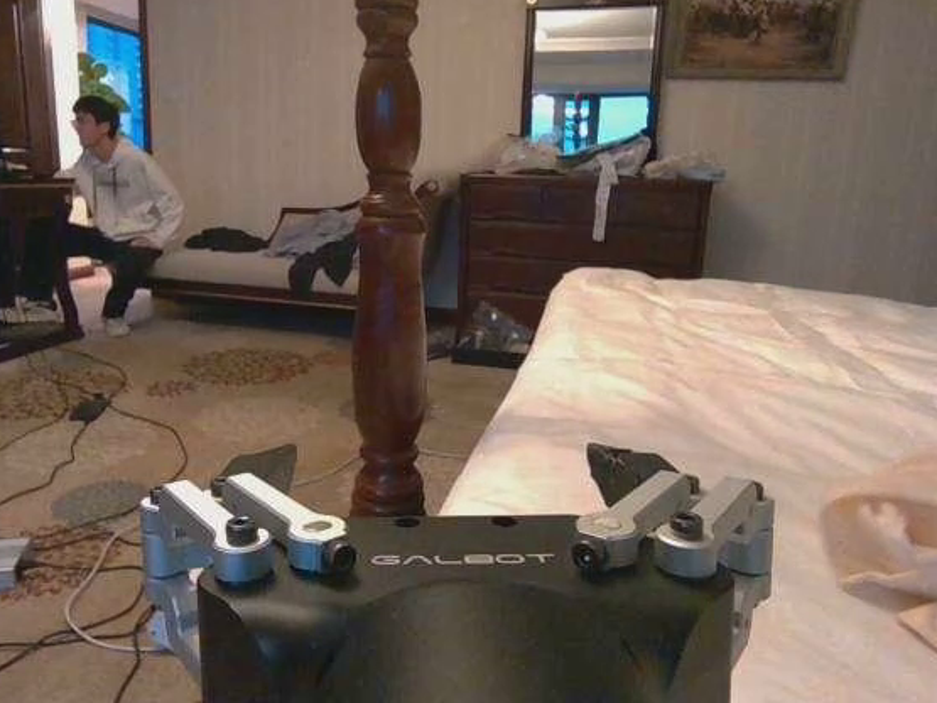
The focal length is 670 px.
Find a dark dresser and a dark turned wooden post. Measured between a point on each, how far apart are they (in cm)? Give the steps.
Dark dresser: pixel (525, 222), depth ≈ 329.3 cm
Dark turned wooden post: pixel (390, 323), depth ≈ 82.3 cm
Gap in the image plane ≈ 76.1 cm
Depth gap = 329.3 − 82.3 = 247.0 cm
Total distance = √(gap in the image plane² + depth gap²) = √(76.1² + 247.0²) = 258.5 cm
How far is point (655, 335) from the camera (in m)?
1.14
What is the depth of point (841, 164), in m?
3.31
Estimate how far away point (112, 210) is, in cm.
354.8
